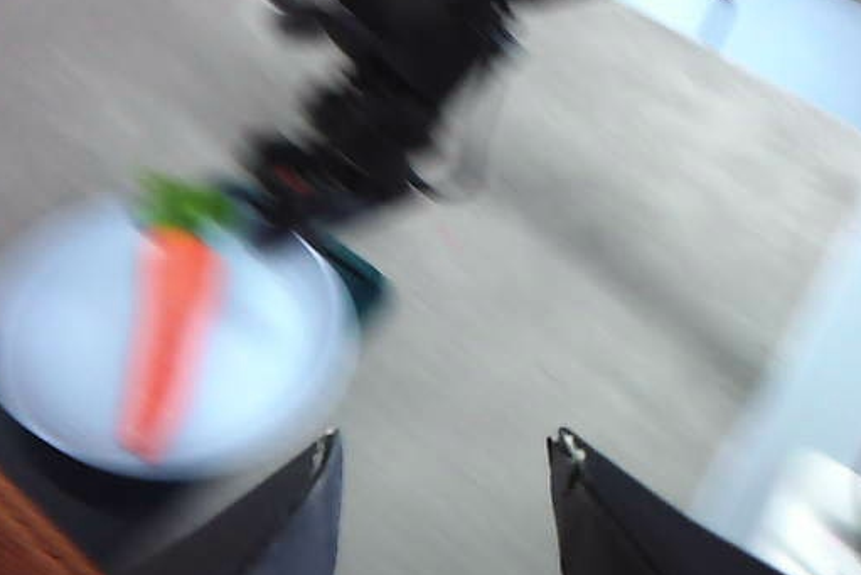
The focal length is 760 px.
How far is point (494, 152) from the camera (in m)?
0.670
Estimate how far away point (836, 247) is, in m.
0.680
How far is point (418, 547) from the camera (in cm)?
42.9
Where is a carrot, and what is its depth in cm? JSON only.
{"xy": [179, 270], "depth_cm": 46.7}
